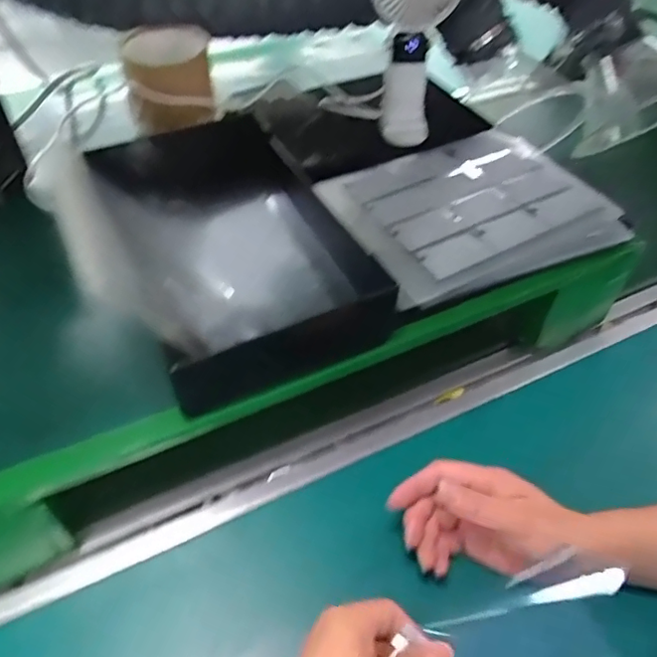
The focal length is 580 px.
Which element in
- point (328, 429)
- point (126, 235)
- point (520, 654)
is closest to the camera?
point (520, 654)

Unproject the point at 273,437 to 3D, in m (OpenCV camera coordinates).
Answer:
(-0.046, 0.093, 0.493)

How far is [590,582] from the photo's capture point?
345 millimetres

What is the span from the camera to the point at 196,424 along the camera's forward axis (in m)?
0.38

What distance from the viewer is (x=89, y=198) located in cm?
44.1

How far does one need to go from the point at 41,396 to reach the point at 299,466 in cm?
29.6

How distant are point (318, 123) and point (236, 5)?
0.446ft

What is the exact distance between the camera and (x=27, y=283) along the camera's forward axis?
553 millimetres

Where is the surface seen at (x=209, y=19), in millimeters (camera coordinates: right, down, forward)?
(-120, -310, 585)

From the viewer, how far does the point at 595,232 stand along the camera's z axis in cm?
48.3

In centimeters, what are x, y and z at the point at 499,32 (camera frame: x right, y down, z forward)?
(18.6, -32.3, 63.6)

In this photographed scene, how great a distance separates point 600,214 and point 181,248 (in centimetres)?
34.6

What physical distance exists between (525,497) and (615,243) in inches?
9.26

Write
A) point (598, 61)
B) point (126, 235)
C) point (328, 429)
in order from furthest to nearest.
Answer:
point (598, 61)
point (328, 429)
point (126, 235)

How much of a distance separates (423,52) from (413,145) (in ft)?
0.28

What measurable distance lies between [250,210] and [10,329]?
0.27 metres

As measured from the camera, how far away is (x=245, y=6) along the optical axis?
1.877 ft

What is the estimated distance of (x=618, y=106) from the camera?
2.137 feet

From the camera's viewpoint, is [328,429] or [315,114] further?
[315,114]

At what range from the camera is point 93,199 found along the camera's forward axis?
44.4 cm

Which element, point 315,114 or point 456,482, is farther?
point 315,114

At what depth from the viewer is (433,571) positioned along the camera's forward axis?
1.295ft

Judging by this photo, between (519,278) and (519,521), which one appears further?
(519,278)
